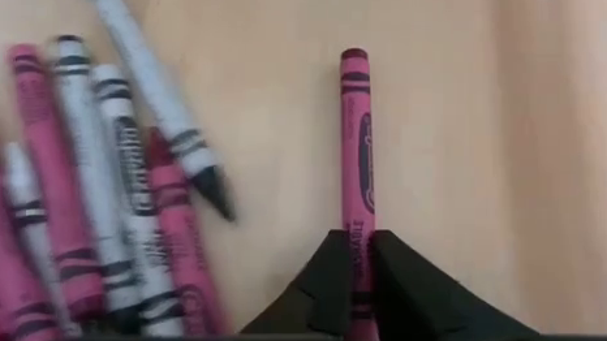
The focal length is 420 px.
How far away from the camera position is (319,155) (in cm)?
11.7

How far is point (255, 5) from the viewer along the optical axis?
13.6 centimetres

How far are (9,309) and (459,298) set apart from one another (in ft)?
0.301

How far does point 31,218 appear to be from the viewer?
0.330ft

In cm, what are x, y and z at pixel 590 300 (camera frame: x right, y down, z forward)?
(7.7, 3.5, 10.8)

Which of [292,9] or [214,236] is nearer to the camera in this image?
[214,236]

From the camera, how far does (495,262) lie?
0.111 m

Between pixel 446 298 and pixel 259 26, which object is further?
pixel 259 26

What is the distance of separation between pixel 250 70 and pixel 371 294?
0.073m

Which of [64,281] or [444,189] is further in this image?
[444,189]

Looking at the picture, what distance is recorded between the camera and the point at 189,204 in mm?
105

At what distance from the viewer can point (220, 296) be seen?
10.3 centimetres

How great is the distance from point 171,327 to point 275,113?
0.062 m

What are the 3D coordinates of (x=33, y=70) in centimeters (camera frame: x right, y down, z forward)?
(-7.2, -2.7, 11.6)

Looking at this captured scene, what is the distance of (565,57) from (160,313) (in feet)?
0.461

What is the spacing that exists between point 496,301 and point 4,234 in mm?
120

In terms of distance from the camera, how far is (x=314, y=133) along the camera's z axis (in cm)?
12.0

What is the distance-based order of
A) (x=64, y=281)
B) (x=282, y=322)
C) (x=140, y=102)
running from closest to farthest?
(x=282, y=322), (x=64, y=281), (x=140, y=102)

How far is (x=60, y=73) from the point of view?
0.116 m

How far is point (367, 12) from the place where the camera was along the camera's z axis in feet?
0.446

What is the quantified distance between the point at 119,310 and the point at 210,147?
46mm

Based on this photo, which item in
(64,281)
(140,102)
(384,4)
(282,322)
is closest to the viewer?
(282,322)

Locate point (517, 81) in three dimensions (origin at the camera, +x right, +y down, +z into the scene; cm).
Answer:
(6.7, -2.8, 12.9)
